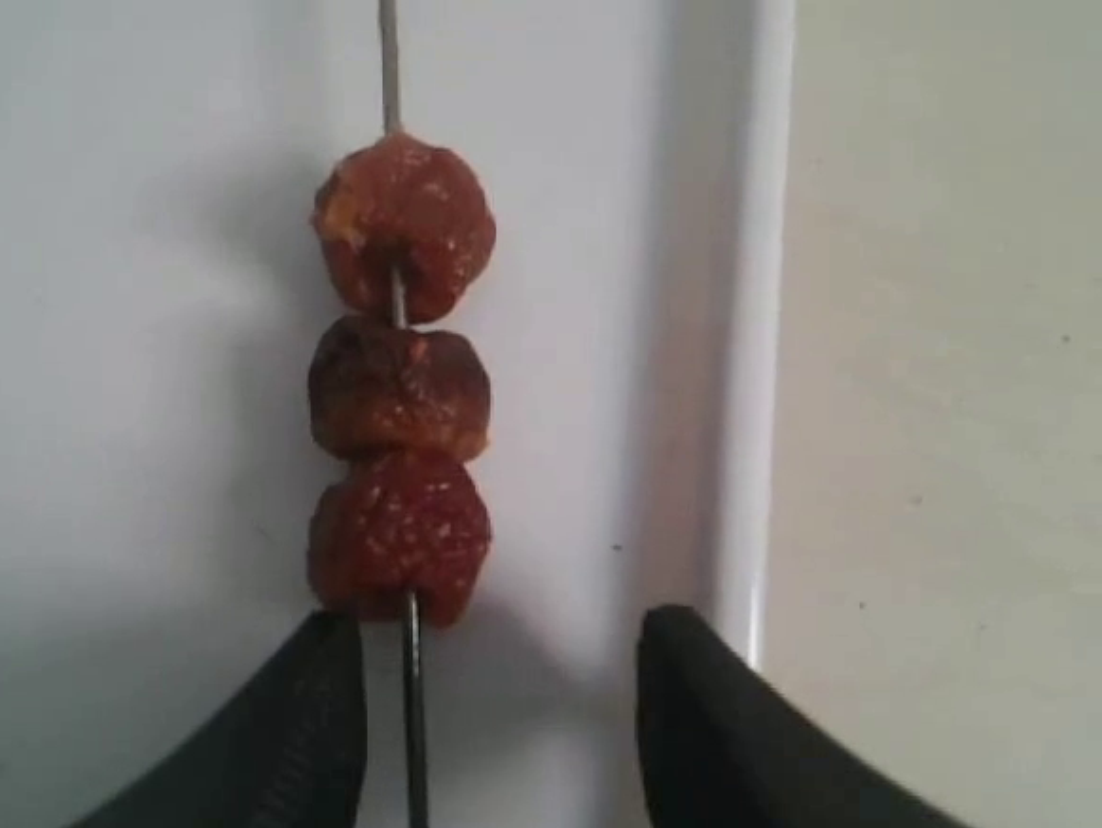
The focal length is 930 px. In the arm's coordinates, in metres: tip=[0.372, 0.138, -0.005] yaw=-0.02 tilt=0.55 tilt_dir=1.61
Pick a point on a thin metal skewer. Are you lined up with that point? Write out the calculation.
Thin metal skewer: at (409, 671)
Where the gripper would land: (504, 673)
Gap right in the image ≈ -0.012 m
Gap up in the image ≈ 0.002 m
Image right, in the arm's axes = (cos(yaw), sin(yaw)) = (cos(-0.02), sin(-0.02)) = (1.000, -0.020)
Image up, in the arm's axes = (-sin(yaw), cos(yaw)) = (0.020, 1.000)
Move = gap right * image right + gap up * image up = -0.012 * (1.000, -0.020) + 0.002 * (0.020, 1.000) = (-0.012, 0.002) m
Goal = tip + move = (0.372, 0.138) + (-0.012, 0.002) = (0.360, 0.140) m
Length of the move = sqrt((-0.012)^2 + 0.002^2) = 0.012 m
Lined up (within 0.02 m)? 0.012 < 0.02, so yes
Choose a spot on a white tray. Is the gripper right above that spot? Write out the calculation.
White tray: at (110, 311)
Where the gripper would land: (504, 673)
Gap right in the image ≈ -0.062 m
Gap up in the image ≈ 0.054 m
Image right, in the arm's axes = (cos(yaw), sin(yaw)) = (cos(-0.02), sin(-0.02)) = (1.000, -0.020)
Image up, in the arm's axes = (-sin(yaw), cos(yaw)) = (0.020, 1.000)
Move = gap right * image right + gap up * image up = -0.062 * (1.000, -0.020) + 0.054 * (0.020, 1.000) = (-0.061, 0.055) m
Goal = tip + move = (0.372, 0.138) + (-0.061, 0.055) = (0.311, 0.193) m
Length of the move = sqrt((-0.061)^2 + 0.055^2) = 0.082 m
Lined up (within 0.02 m)? 0.082 >= 0.02, so no
